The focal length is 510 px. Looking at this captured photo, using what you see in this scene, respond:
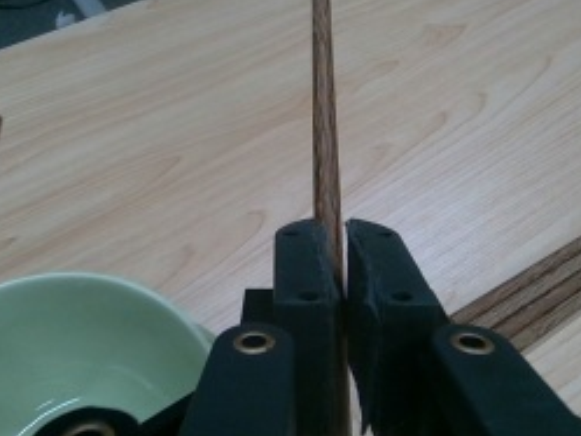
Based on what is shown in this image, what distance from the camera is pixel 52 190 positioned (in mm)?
283

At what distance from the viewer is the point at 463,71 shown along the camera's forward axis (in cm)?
34.0

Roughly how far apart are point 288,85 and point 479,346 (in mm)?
285

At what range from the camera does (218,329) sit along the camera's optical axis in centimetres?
23.0

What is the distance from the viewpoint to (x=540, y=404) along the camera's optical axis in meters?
0.059

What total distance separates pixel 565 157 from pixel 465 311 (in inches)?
4.99

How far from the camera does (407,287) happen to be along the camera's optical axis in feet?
0.269

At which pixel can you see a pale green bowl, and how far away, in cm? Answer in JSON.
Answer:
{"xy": [38, 357], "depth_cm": 17.8}

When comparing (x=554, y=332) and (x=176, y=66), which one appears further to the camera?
(x=176, y=66)

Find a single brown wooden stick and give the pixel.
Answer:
[325,94]

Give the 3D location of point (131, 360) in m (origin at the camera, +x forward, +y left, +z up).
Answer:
(0.182, 0.058, -0.052)

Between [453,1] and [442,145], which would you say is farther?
[453,1]

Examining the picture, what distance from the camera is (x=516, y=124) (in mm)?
308

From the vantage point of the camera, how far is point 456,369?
0.065 m

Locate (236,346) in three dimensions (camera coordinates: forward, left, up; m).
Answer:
(0.069, 0.007, -0.018)

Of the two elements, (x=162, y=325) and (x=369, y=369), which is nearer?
(x=369, y=369)

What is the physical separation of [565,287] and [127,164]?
0.784 ft

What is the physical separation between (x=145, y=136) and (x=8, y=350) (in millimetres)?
166

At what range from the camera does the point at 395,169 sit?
0.288 m
